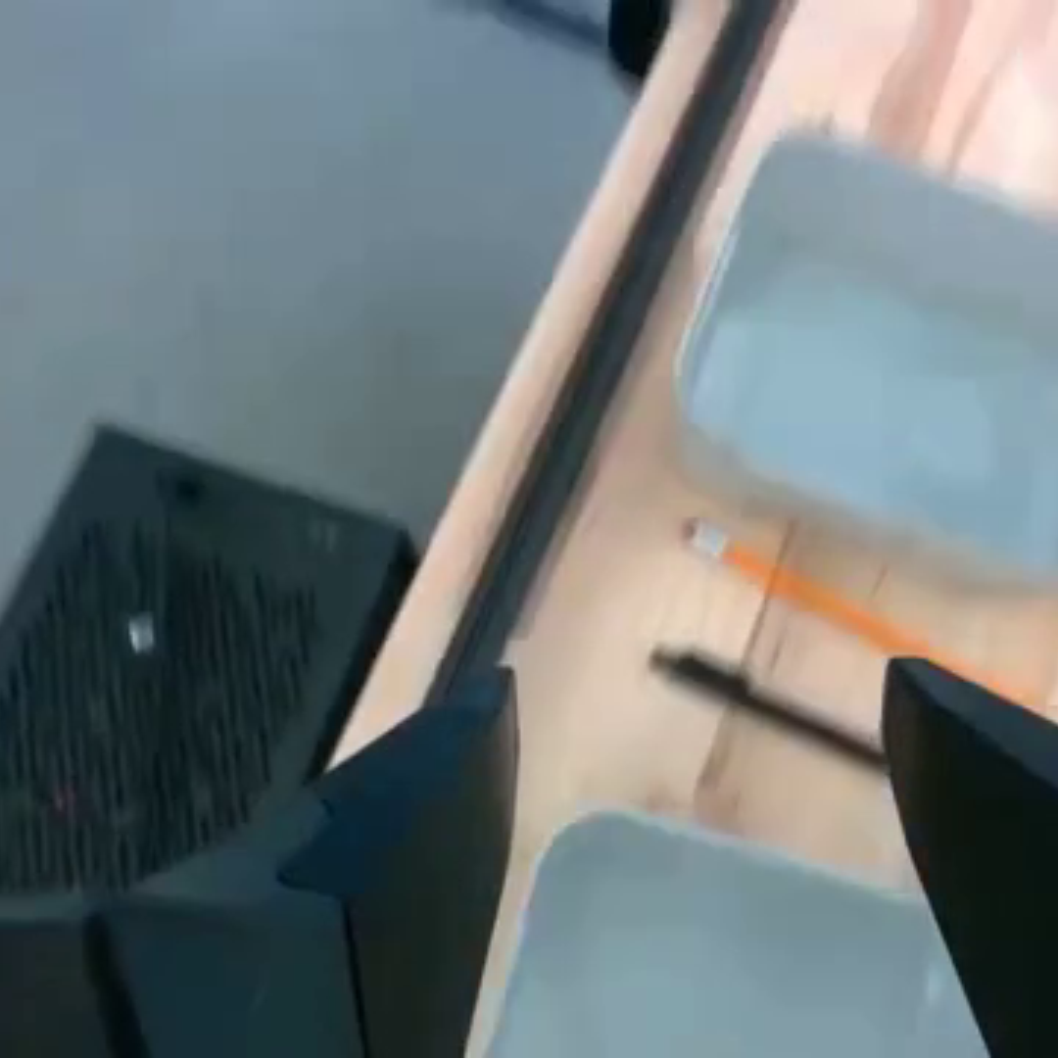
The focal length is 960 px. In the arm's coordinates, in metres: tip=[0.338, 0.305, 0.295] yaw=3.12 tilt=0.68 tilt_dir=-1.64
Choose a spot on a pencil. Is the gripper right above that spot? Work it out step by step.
Pencil: at (839, 612)
Where the gripper would land: (612, 824)
Error right in the picture ≈ 0.099 m
Error up in the picture ≈ 0.088 m
Picture right, in the arm's axes = (cos(yaw), sin(yaw)) = (cos(3.12), sin(3.12)) = (-1.000, 0.022)
Picture up, in the arm's axes = (-sin(yaw), cos(yaw)) = (-0.022, -1.000)
Move = error right * picture right + error up * picture up = 0.099 * (-1.000, 0.022) + 0.088 * (-0.022, -1.000) = (-0.101, -0.086) m
Target = tip + move = (0.338, 0.305) + (-0.101, -0.086) = (0.237, 0.219) m
Distance to move = sqrt((-0.101)^2 + (-0.086)^2) = 0.133 m
Lined up (within 0.02 m)? 0.133 >= 0.02, so no
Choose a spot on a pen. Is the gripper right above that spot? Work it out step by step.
Pen: at (762, 706)
Where the gripper would land: (612, 824)
Error right in the picture ≈ 0.064 m
Error up in the picture ≈ 0.047 m
Picture right, in the arm's axes = (cos(yaw), sin(yaw)) = (cos(3.12), sin(3.12)) = (-1.000, 0.022)
Picture up, in the arm's axes = (-sin(yaw), cos(yaw)) = (-0.022, -1.000)
Move = error right * picture right + error up * picture up = 0.064 * (-1.000, 0.022) + 0.047 * (-0.022, -1.000) = (-0.065, -0.046) m
Target = tip + move = (0.338, 0.305) + (-0.065, -0.046) = (0.273, 0.259) m
Distance to move = sqrt((-0.065)^2 + (-0.046)^2) = 0.080 m
Lined up (within 0.02 m)? 0.080 >= 0.02, so no
